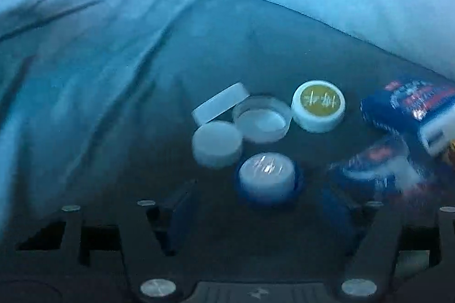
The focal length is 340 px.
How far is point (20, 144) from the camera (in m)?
0.214
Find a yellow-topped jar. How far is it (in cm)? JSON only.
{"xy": [319, 103], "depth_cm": 24.8}
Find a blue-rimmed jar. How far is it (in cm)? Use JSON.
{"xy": [268, 177], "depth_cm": 18.9}
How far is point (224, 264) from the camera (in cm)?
16.2
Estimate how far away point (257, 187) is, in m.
0.187
